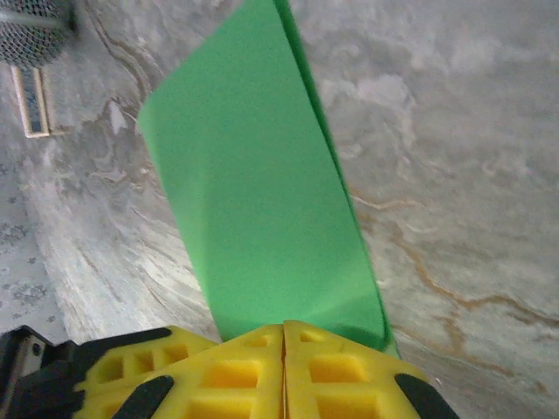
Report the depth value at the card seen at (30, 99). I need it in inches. 11.5 in
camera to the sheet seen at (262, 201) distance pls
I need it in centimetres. 11.7 cm
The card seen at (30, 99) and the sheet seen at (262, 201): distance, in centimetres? 28.7 cm
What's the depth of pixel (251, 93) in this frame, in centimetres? 10.8 cm
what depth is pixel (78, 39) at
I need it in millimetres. 205 mm
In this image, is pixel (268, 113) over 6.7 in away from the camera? no
